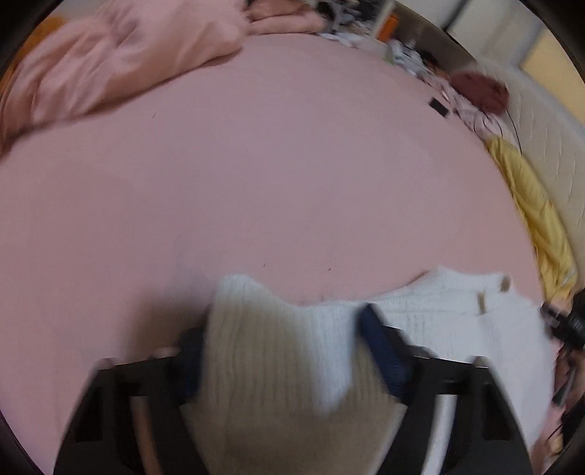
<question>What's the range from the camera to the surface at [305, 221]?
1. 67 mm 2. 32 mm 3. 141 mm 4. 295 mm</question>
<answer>3</answer>
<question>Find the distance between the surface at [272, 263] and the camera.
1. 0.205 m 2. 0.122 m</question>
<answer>2</answer>
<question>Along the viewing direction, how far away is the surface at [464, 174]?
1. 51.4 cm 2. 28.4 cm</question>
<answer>2</answer>
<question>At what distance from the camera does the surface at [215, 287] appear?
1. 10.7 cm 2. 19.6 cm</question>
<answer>1</answer>
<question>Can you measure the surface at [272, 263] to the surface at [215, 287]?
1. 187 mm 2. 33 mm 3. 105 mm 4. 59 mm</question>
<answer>2</answer>
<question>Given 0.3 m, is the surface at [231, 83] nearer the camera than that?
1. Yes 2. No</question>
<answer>1</answer>
